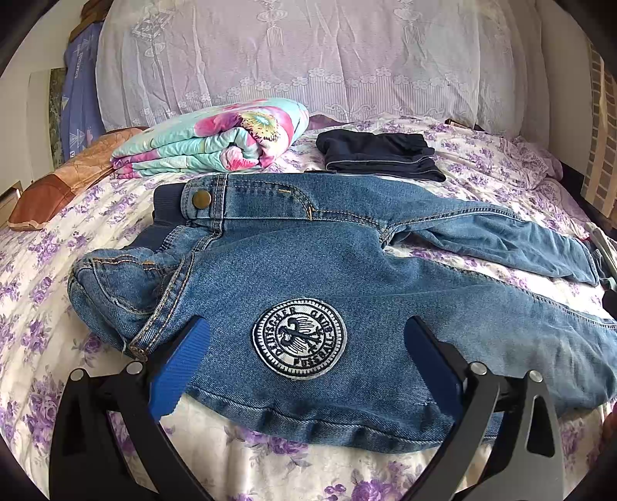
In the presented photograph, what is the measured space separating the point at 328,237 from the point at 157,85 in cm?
92.9

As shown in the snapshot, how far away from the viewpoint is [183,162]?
403 millimetres

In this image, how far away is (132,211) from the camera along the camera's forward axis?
0.921 feet

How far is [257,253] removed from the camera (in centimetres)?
14.1

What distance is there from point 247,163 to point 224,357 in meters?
0.350

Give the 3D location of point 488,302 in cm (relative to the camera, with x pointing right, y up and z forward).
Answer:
(14.3, -3.8, 14.3)

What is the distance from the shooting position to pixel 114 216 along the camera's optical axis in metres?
0.262

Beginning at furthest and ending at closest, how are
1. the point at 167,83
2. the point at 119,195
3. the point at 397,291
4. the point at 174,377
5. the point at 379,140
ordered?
the point at 167,83, the point at 379,140, the point at 119,195, the point at 397,291, the point at 174,377

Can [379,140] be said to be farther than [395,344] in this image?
Yes

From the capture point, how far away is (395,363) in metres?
0.118

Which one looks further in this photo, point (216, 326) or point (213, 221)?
point (213, 221)

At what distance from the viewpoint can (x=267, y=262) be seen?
0.466 feet

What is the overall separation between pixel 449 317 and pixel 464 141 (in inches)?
27.06

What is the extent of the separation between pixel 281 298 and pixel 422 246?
0.168 m

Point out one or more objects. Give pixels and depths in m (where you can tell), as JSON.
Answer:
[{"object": "folded floral quilt", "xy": [216, 143], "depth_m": 0.380}, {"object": "lace-covered headboard", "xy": [289, 58]}, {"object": "brown pillow", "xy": [62, 181]}]

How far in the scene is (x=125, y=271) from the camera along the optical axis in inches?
4.39

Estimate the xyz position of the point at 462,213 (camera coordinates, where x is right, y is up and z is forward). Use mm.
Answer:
(175, 45, 222)

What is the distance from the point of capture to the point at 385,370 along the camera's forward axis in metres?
0.116
